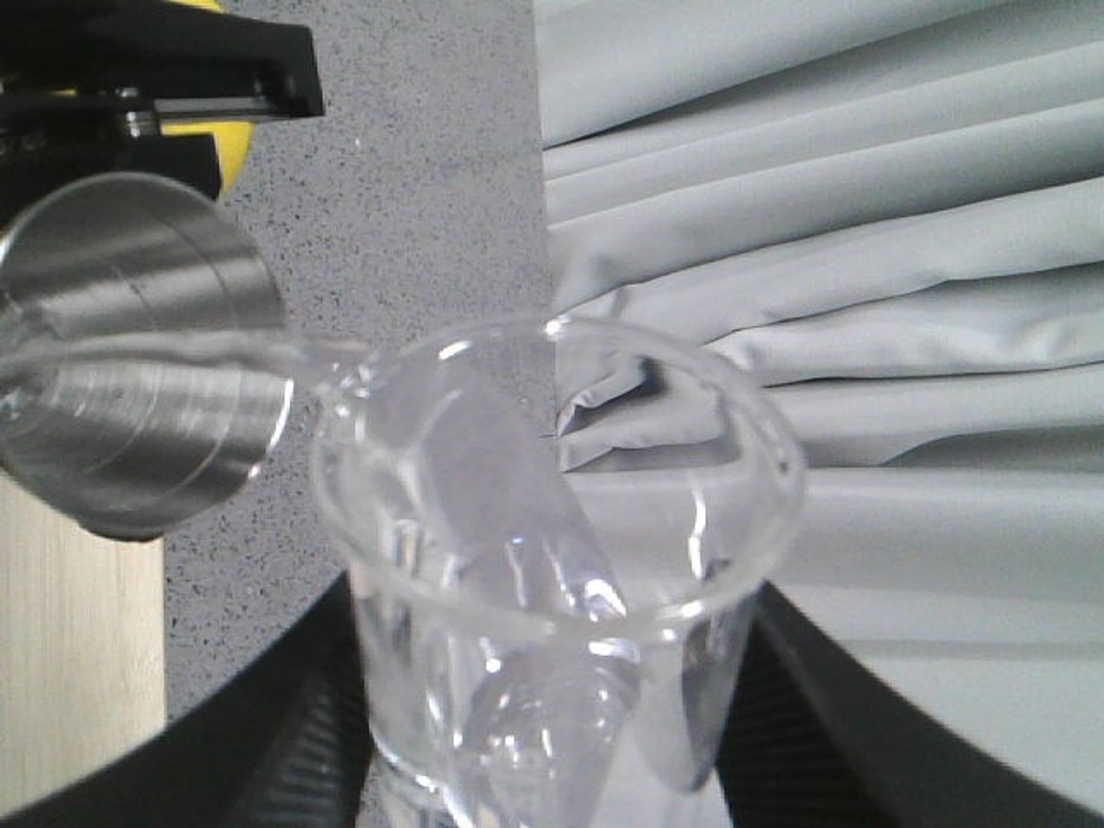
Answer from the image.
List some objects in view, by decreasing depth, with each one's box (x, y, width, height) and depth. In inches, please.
gray curtain: [536, 0, 568, 809], 19.4 in
yellow object: [162, 0, 92, 195], 9.9 in

